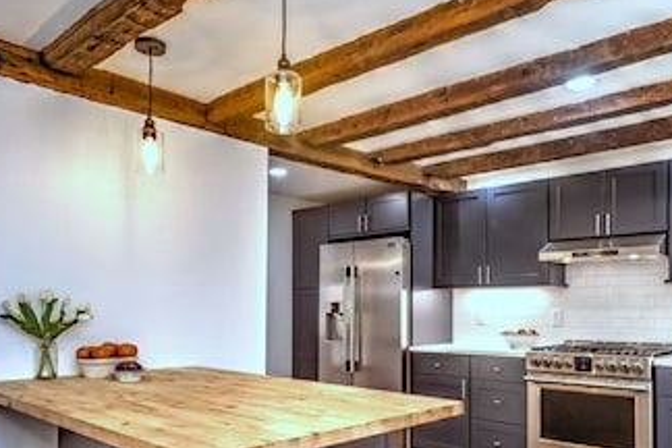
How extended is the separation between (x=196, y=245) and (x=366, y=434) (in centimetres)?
194

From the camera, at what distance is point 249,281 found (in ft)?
11.5

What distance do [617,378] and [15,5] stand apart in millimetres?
3508

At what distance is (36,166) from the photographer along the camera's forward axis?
9.27ft

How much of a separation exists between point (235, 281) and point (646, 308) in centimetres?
273

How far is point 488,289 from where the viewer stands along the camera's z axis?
496 cm

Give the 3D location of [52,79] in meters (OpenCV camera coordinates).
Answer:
(-1.22, -0.61, 2.90)

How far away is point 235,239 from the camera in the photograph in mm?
3472

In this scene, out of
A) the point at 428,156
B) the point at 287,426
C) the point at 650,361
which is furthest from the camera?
the point at 428,156

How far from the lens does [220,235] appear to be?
11.2 feet

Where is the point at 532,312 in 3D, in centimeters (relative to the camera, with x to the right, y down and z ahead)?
(151, 68, 467)

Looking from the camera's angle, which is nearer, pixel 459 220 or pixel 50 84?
pixel 50 84

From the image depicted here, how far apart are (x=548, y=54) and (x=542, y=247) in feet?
6.29

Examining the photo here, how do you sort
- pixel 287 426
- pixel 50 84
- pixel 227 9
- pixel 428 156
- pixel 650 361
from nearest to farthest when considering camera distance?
1. pixel 287 426
2. pixel 227 9
3. pixel 50 84
4. pixel 650 361
5. pixel 428 156

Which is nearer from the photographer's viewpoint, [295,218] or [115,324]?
[115,324]

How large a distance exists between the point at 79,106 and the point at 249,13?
1026mm

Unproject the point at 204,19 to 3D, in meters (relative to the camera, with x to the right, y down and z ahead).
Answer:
(-0.49, -0.76, 2.52)

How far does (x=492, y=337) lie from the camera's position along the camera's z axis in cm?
491

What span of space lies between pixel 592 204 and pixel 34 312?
11.1 feet

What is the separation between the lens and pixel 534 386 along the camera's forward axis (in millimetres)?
3970

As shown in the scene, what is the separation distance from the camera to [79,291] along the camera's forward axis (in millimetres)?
2873

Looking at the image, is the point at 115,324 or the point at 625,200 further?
the point at 625,200

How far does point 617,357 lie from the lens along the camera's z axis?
11.8 ft
